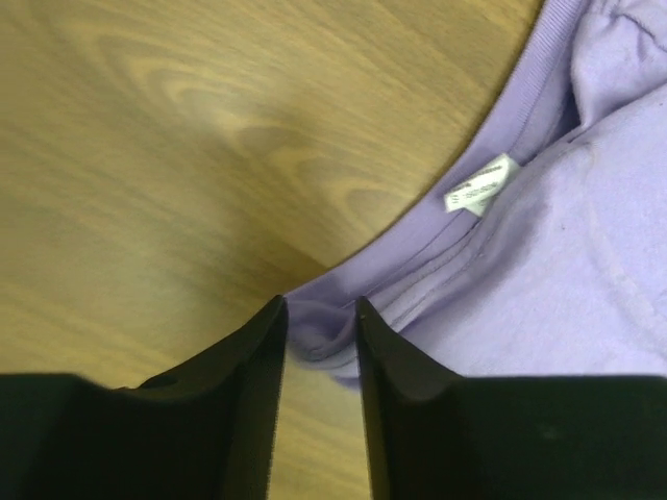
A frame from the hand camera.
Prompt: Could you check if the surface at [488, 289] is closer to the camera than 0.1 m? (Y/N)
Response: N

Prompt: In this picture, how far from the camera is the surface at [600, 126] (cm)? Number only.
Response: 14.6

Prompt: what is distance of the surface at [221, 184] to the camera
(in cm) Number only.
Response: 14.5

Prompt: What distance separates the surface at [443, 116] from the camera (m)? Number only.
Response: 0.152

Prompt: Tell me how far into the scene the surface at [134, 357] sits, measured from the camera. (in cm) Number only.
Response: 15.6

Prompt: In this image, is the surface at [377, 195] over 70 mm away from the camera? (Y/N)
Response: Y

